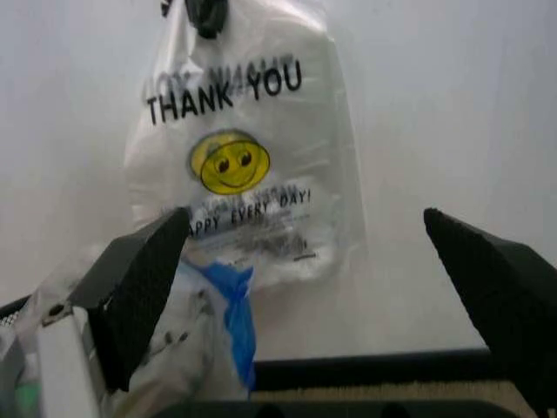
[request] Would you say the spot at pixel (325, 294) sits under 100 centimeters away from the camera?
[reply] Yes
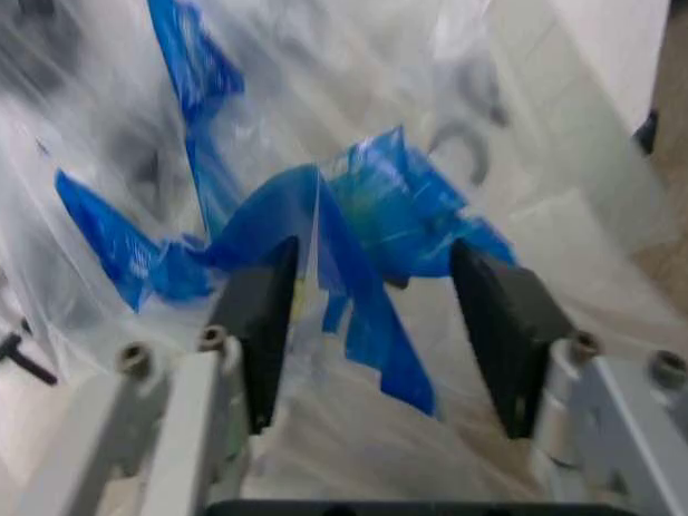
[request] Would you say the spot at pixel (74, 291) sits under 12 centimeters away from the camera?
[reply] No
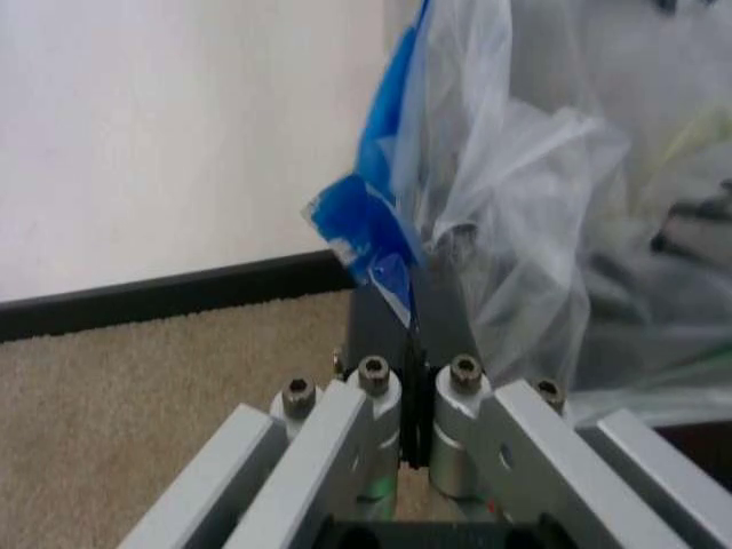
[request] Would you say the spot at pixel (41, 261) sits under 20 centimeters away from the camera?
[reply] No
